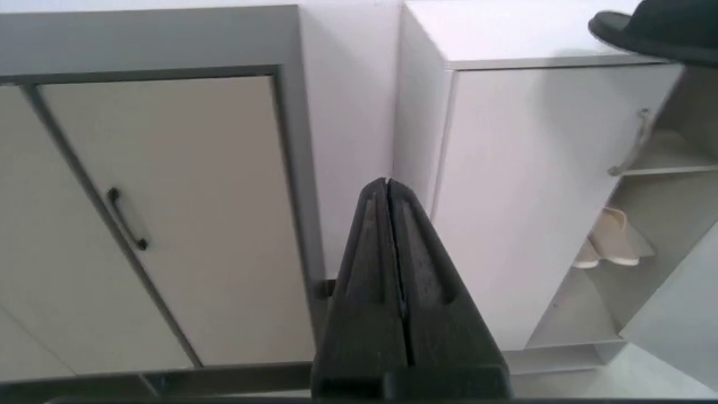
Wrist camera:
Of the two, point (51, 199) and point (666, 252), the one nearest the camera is point (51, 199).
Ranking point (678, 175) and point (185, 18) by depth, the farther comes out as point (678, 175).
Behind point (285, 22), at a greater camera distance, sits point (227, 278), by 7.3 cm.
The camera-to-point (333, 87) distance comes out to 64.9 cm.
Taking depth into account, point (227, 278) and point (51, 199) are 23.7 cm apart.
